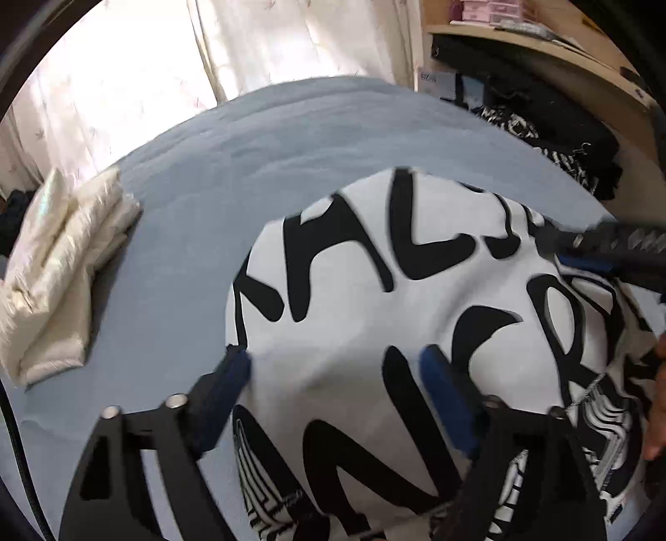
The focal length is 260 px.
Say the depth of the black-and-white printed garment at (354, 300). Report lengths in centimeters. Approximately 12cm
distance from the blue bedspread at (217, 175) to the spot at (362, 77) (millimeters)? Approximately 683mm
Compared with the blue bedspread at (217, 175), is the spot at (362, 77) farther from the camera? Yes
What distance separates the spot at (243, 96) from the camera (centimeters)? Approximately 72cm
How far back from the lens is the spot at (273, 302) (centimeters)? Approximately 13cm
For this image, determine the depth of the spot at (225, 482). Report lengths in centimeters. Approximately 12cm
